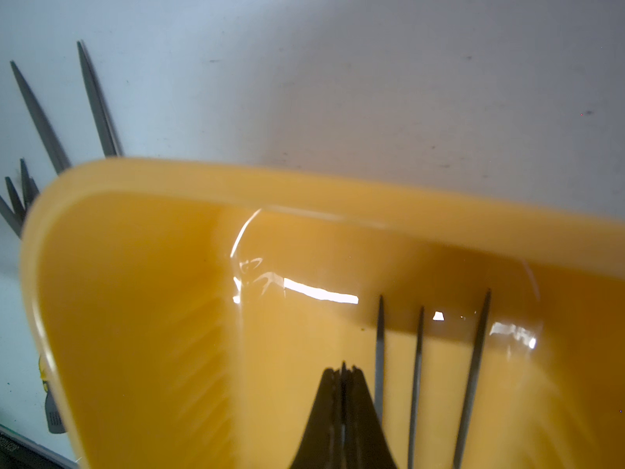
How far off is the surface at [348, 385] from the surface at [301, 425]?
A: 33.6 centimetres
B: 17.2 centimetres
C: 65.8 centimetres
D: 8.8 centimetres
D
Work out how far the surface at [41, 268] is from the camera's viewpoint.
A: 7.2 centimetres
B: 4.0 centimetres
A
What's the camera depth reading for the surface at [301, 425]?
A: 115.9 centimetres
B: 58.3 centimetres
C: 14.8 centimetres
D: 29.3 centimetres
C
Let me know the depth of the surface at [460, 153].
A: 8.4 centimetres
B: 12.0 centimetres
A
